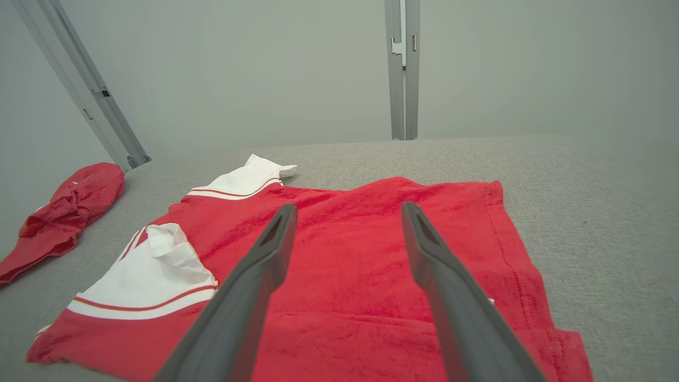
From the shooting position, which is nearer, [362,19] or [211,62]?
[362,19]

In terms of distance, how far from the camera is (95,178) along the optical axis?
437 mm

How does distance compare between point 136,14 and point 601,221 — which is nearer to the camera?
point 601,221

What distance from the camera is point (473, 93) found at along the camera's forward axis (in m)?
0.66

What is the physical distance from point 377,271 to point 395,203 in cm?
8.4

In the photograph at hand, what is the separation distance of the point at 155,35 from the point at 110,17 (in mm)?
145

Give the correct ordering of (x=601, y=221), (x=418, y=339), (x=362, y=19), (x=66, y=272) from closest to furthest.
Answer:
(x=418, y=339)
(x=601, y=221)
(x=66, y=272)
(x=362, y=19)

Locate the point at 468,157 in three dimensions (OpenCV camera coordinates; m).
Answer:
(0.187, -0.046, 0.376)

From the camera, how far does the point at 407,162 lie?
389 millimetres

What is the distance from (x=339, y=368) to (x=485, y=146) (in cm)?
37.2

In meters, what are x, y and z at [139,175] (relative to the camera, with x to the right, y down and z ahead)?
(-0.398, -0.027, 0.515)

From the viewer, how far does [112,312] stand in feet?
0.78

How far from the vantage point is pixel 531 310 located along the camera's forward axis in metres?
0.18

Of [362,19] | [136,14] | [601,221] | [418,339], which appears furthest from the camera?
[136,14]

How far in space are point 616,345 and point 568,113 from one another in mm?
683

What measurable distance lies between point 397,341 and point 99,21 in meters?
1.12

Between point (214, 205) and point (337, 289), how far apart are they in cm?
21.4

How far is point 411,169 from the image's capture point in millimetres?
366

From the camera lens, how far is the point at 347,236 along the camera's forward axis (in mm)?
267

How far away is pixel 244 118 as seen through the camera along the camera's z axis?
2.775 ft

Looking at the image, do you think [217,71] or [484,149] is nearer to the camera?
[484,149]

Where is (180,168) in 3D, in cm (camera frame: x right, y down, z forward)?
(-30.9, -4.1, 50.8)

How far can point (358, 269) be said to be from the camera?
0.23 meters
